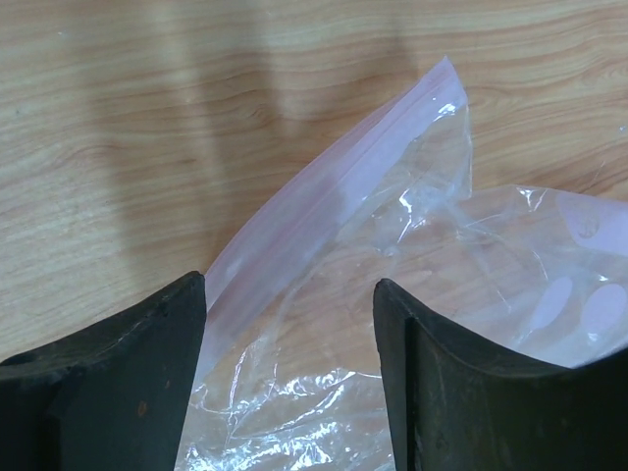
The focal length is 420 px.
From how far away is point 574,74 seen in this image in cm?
17.8

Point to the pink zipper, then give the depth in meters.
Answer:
(335,186), 0.160 meters

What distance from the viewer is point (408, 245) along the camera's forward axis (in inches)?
7.32

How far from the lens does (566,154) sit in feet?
0.640

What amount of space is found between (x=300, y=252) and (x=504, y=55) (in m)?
0.111

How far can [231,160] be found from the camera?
0.484 ft

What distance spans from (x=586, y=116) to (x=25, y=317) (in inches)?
9.61

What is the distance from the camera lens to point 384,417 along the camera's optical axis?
0.732ft

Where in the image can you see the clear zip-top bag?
(482, 265)

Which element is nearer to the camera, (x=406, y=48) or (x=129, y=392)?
(x=129, y=392)

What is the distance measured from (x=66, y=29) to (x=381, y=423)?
8.61 inches

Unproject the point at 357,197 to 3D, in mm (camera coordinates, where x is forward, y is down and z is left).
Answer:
(165, -15, -17)

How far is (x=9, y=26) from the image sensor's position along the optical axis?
0.113 metres

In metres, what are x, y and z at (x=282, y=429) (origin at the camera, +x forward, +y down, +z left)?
(0.206, 0.095, 0.016)

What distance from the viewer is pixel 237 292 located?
6.65 inches

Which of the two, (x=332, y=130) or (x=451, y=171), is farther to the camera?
(x=451, y=171)

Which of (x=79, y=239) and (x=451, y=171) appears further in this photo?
(x=451, y=171)

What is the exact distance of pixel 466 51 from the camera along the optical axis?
159 millimetres

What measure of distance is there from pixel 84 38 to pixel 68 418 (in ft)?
0.349
